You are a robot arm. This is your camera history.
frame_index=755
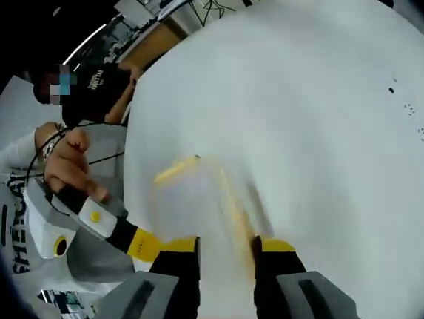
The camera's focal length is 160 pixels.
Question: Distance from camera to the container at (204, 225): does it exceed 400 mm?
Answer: No

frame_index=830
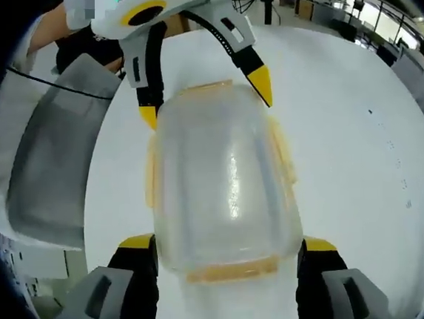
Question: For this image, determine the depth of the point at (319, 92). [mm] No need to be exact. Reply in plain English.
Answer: The camera sees the point at (319, 92) at a depth of 229 mm.

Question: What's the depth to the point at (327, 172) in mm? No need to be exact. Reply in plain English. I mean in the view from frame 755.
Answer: From the lens, the point at (327, 172) is about 142 mm away.

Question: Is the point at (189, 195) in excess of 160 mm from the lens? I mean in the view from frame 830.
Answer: No

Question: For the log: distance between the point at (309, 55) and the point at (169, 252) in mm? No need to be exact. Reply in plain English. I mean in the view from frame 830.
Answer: As the crow flies, the point at (309, 55) to the point at (169, 252) is 500 mm.

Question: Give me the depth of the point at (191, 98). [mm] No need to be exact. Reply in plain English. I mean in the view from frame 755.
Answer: The point at (191, 98) appears at a camera distance of 300 mm.

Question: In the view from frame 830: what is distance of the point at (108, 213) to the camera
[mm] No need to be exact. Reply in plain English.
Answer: The depth of the point at (108, 213) is 197 mm.

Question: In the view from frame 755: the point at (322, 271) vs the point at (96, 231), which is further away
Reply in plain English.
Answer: In terms of distance to the camera, between the point at (322, 271) and the point at (96, 231) the larger belongs to the point at (96, 231).

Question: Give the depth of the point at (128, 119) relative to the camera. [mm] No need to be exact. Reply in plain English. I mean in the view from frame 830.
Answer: The point at (128, 119) appears at a camera distance of 273 mm.

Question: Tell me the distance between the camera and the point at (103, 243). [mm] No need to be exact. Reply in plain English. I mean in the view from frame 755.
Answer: Measured from the camera, the point at (103, 243) is 267 mm away.

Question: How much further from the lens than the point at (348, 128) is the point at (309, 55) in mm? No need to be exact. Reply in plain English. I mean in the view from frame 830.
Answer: Relative to the point at (348, 128), the point at (309, 55) is further back by 107 mm.

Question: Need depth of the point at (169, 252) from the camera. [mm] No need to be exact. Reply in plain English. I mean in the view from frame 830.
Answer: Relative to the camera, the point at (169, 252) sits at a depth of 96 mm.

